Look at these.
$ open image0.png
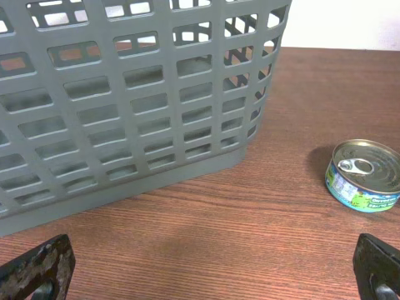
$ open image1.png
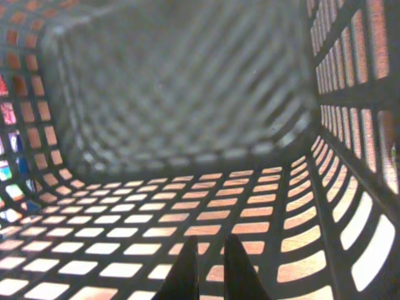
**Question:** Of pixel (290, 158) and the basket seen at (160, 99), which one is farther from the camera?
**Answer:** The basket seen at (160, 99) is further.

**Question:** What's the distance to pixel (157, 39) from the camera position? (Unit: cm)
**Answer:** 33.3cm or so.

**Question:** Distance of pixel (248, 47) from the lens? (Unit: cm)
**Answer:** It's 29.2cm away.

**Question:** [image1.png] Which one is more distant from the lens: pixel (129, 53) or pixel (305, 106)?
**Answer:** Pixel (129, 53).

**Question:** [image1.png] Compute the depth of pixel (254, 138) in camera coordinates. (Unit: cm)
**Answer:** About 30.9cm.

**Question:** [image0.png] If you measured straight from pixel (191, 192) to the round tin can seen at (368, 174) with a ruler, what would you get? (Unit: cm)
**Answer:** Looks like 18.0cm.

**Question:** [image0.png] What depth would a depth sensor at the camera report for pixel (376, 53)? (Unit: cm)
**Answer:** 52.5cm, roughly.

